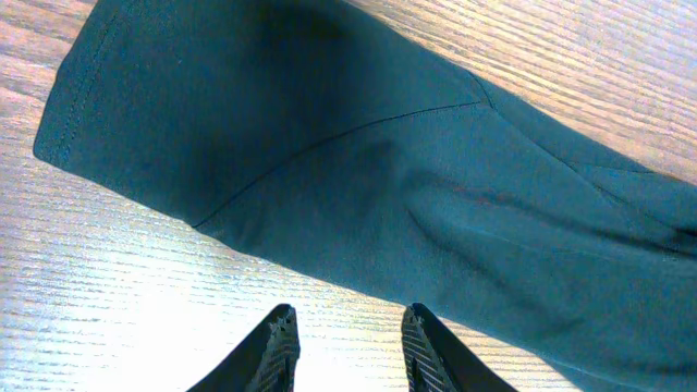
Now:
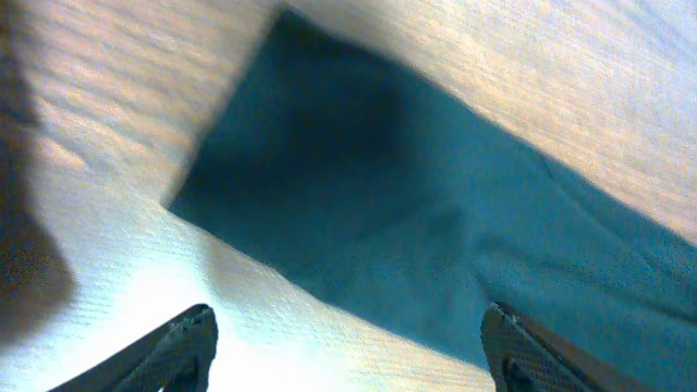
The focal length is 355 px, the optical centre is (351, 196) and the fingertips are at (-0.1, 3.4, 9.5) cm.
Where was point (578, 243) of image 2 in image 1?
[521, 173]
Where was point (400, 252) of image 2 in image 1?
[319, 190]
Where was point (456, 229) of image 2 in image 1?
[384, 164]
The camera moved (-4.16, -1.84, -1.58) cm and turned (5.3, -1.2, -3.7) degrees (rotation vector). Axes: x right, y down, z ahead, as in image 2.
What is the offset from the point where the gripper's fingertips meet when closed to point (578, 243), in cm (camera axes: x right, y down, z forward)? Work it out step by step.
Match in image 1: (521, 173)
Lens distortion: small
Without the rotation = (521, 173) rotated by (-5.3, 1.2, 3.7) degrees = (530, 217)
Disparity in x = 530 - 578 = -48 px
Pixels from centre = 530 - 351 = 179 px
Depth = (focal length * move right - pixels from centre * move ahead) / disparity = (355 * (-4.16) - 179 * (-1.58)) / (-48) = (-1476.8 - (-282.82)) / (-48) = -1193.98 / (-48) = 24.9 cm
Right of the camera ≈ 16.1 cm
Down from the camera ≈ 3.4 cm
Offset = (right, down, depth) - fingertips = (16.1, 3.4, 24.9) - (-0.1, 3.4, 9.5) = (16.2, 0.0, 15.4) cm
Is that point where the fingertips would close? no
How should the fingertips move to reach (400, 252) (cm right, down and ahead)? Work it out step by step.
Match in image 1: (319, 190)
Lens distortion: small
Without the rotation = (319, 190) rotated by (-5.3, 1.2, 3.7) degrees = (326, 221)
Disparity in x = 326 - 400 = -74 px
Pixels from centre = 326 - 351 = -25 px
Depth = (focal length * move right - pixels from centre * move ahead) / disparity = (355 * (-4.16) - (-25) * (-1.58)) / (-74) = (-1476.8 - 39.5) / (-74) = -1516.3 / (-74) = 20.5 cm
Right of the camera = (x - centre x) * depth / focal length = (400 - 351) * 20.5 / 355 = 2.8 cm
Down from the camera = (y - centre y) * depth / focal length = (252 - 196) * 20.5 / 355 = 3.2 cm
Offset = (right, down, depth) - fingertips = (2.8, 3.2, 20.5) - (-0.1, 3.4, 9.5) = (2.9, -0.2, 11.0) cm
Is that point where the fingertips would close? no
